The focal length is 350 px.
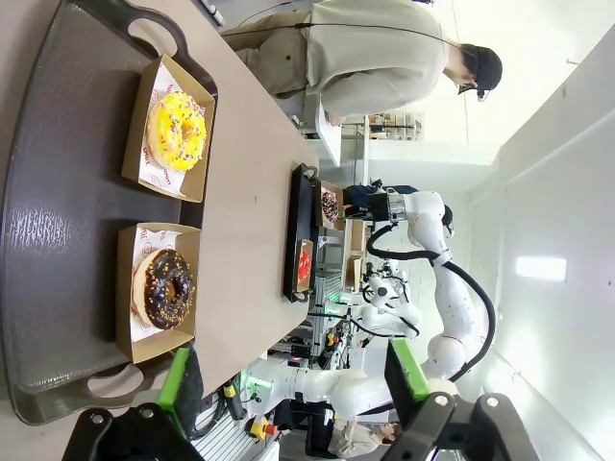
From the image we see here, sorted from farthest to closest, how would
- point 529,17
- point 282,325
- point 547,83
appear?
point 547,83, point 529,17, point 282,325

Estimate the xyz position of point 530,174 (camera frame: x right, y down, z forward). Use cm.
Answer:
(245.8, -67.6, 313.5)

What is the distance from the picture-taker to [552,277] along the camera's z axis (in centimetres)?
255.7

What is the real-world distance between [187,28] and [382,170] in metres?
4.516

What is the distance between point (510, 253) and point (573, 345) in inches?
68.07

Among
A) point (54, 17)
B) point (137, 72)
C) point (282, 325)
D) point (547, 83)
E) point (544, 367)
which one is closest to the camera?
point (54, 17)

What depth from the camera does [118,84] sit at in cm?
30.8

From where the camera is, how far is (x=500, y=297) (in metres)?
3.720

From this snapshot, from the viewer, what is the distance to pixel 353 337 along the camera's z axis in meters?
3.108

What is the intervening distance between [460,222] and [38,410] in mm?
5385

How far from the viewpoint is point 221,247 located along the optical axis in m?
0.589

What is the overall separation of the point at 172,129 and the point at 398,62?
0.830 metres

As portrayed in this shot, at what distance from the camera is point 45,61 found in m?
0.211

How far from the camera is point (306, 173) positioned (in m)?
1.012

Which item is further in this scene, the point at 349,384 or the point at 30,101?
the point at 349,384

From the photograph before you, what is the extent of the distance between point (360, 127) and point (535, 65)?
2.532m

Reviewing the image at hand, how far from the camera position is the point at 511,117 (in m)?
3.826

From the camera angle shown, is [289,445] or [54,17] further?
[289,445]

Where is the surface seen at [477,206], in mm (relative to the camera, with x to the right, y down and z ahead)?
(2607, -465, 4714)

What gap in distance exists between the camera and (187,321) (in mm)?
431

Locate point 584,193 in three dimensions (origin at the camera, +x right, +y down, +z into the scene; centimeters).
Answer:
(224.1, -34.7, 209.6)

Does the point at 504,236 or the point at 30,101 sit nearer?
the point at 30,101

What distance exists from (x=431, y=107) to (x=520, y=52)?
1.473 m
